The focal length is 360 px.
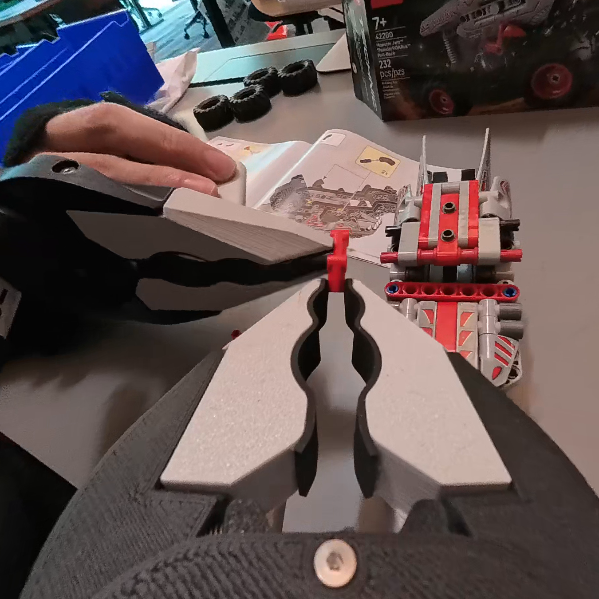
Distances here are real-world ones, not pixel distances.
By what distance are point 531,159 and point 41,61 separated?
2.713 ft

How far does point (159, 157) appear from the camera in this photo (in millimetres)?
172

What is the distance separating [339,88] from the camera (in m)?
0.502

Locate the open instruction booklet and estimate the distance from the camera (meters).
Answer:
[324,174], 0.338 meters

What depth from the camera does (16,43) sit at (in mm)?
3009

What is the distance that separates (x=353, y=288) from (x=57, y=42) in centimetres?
85.8

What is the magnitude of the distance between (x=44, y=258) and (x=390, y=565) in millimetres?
184

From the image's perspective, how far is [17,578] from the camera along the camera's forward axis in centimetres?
20.9

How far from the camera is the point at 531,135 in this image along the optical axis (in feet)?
1.007

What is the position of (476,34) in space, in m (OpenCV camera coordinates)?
(0.156, -0.229, 0.306)

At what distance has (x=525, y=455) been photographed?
0.063 meters

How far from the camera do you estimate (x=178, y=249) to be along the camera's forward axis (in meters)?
0.155

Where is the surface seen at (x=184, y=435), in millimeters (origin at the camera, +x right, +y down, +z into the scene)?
(-22, 27, 73)

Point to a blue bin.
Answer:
[38,82]

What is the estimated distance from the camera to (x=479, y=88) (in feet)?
1.099

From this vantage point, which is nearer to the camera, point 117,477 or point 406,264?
point 117,477

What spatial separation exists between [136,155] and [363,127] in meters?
0.310
